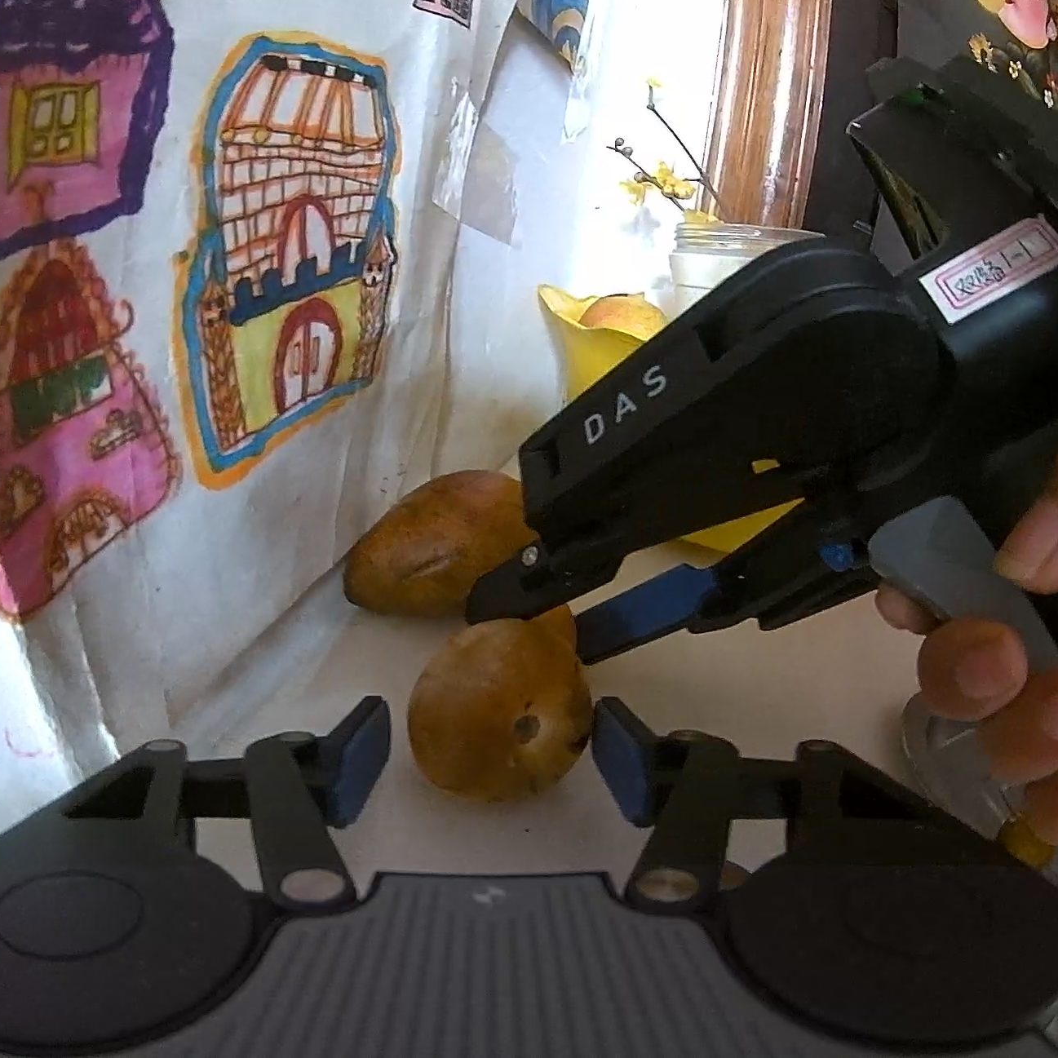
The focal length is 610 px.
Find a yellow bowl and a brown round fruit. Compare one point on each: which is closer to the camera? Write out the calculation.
Yellow bowl: at (590, 349), depth ≈ 25.3 cm
Brown round fruit: at (500, 710), depth ≈ 14.1 cm
Compare the depths: 14.1 < 25.3
Closer: brown round fruit
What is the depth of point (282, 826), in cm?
7.1
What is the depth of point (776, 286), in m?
0.082
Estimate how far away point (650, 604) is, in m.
0.184
